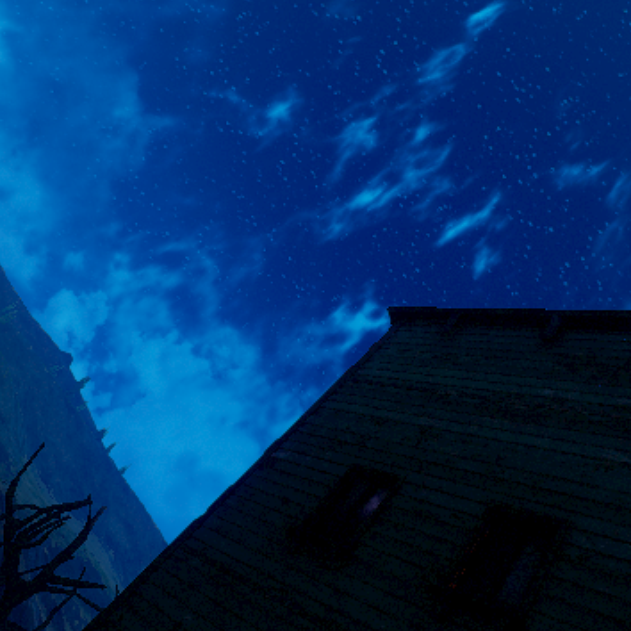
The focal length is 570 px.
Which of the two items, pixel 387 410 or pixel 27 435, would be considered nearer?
pixel 387 410

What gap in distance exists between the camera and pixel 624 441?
6760 mm

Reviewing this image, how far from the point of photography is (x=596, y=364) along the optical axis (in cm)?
819

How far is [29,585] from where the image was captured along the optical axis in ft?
43.0

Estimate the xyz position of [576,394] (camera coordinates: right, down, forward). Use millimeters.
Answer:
(3456, 1079, 7755)

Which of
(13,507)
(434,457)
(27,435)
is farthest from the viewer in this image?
(27,435)

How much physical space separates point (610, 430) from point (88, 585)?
12.4 meters

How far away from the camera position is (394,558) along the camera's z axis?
6233mm

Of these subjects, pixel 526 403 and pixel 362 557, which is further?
pixel 526 403

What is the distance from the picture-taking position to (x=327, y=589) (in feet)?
20.1

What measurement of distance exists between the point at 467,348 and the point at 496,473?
10.2ft

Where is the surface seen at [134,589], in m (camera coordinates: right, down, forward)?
(-2.32, 3.51, 6.99)

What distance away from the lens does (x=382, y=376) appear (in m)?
9.72

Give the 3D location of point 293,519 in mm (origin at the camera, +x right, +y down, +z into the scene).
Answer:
(-299, 2673, 7287)

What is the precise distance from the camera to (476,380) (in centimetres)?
877

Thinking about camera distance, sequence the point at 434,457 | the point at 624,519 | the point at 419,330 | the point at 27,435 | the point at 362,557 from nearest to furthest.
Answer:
the point at 624,519 < the point at 362,557 < the point at 434,457 < the point at 419,330 < the point at 27,435

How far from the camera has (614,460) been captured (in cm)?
652

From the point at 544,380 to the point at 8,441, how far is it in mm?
59630

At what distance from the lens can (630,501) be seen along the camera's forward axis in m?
5.98

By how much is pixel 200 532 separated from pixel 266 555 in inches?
49.1

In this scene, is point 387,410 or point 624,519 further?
point 387,410

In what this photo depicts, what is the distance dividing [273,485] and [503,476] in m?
3.13

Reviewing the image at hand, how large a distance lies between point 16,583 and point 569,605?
42.0ft
